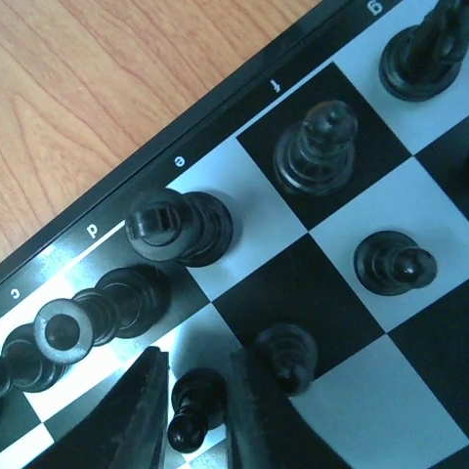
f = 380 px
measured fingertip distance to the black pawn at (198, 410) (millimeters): 11
